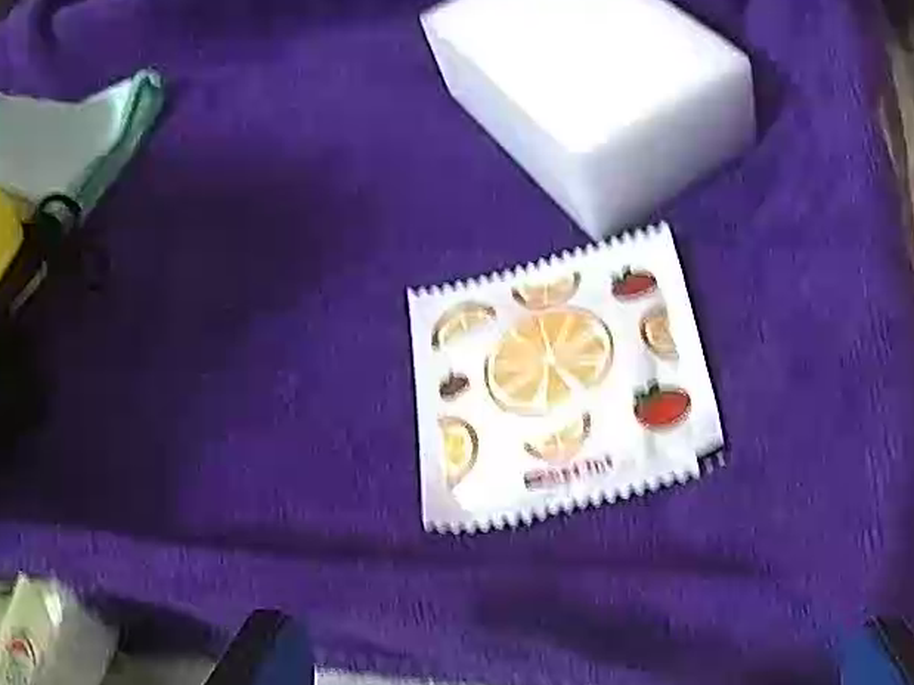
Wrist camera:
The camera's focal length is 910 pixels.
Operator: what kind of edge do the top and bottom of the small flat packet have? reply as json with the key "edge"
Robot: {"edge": "zigzag"}
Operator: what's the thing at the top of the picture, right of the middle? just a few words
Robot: a white sponge-like block
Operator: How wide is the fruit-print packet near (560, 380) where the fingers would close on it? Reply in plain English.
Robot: Measured across, the fruit-print packet near (560, 380) comes to 6.5 centimetres.
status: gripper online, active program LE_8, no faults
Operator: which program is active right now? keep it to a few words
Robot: LE_8
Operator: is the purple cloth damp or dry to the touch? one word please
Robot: unknown
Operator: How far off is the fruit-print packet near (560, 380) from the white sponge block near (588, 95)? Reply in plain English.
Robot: A straight line from the white sponge block near (588, 95) to the fruit-print packet near (560, 380) would be 6.5 centimetres long.
